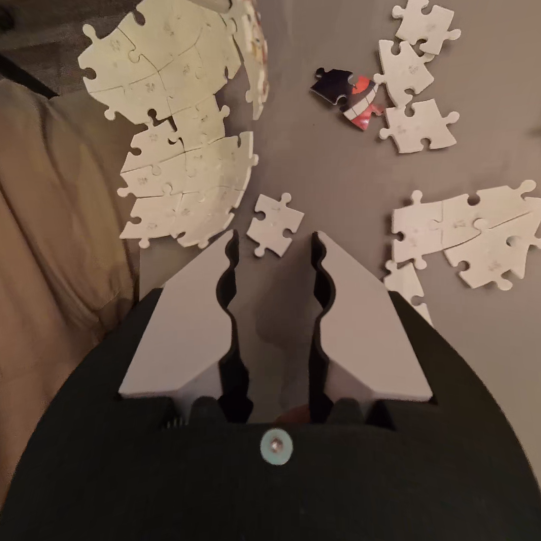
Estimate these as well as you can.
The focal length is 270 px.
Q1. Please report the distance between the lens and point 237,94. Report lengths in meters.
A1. 0.162 meters

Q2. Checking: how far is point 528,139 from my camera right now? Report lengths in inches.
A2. 5.3 inches

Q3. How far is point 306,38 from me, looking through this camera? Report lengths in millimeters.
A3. 157 millimeters

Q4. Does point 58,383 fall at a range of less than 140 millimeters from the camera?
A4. no

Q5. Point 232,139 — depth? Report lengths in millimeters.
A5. 150 millimeters

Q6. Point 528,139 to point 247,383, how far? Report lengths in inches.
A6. 7.9 inches

